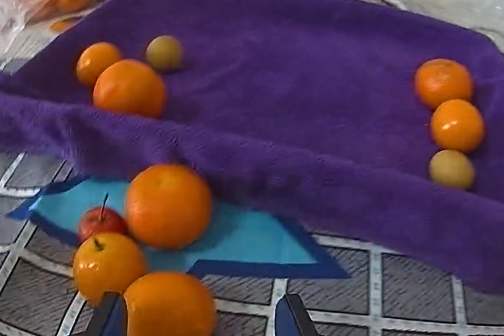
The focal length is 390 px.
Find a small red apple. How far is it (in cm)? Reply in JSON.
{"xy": [100, 222], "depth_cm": 17.3}
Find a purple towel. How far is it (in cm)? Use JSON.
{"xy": [286, 101], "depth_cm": 23.9}
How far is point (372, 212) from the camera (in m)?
0.16
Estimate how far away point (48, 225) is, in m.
0.19
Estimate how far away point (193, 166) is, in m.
0.18
